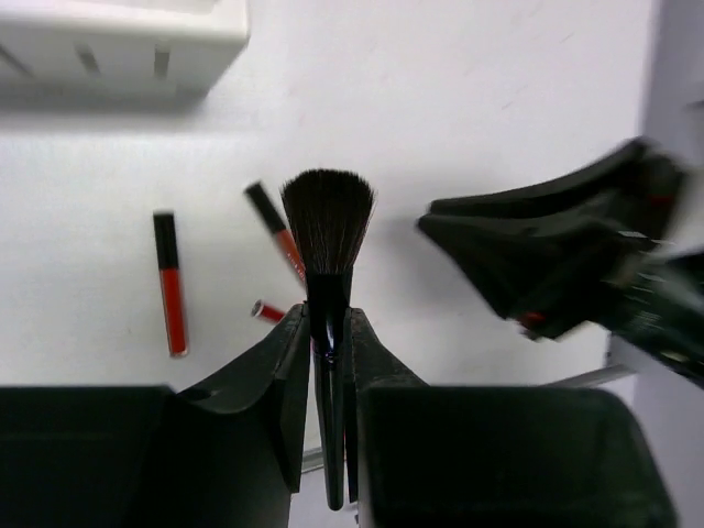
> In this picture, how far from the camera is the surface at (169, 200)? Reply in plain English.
29.2 cm.
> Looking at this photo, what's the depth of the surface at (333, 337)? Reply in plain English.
Somewhere near 14.5 cm.
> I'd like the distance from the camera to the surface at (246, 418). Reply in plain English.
Close to 5.7 cm.
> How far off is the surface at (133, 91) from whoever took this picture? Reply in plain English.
Maybe 26.9 cm.
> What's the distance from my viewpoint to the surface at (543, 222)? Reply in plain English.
Somewhere near 21.4 cm.
